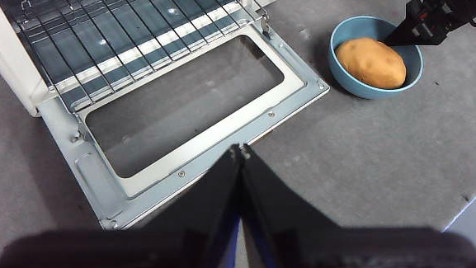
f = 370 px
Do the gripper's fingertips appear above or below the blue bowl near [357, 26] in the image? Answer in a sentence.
In the image, the gripper's fingertips are below the blue bowl near [357, 26].
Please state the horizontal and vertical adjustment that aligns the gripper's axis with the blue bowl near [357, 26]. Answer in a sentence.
It's 0.162 meters to the right and 0.041 meters down in the gripper's frame.
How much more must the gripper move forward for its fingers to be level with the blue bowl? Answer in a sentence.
Along the tool axis, the blue bowl sits beyond the tool tip by 0.407 meters.
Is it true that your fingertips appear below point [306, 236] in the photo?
No.
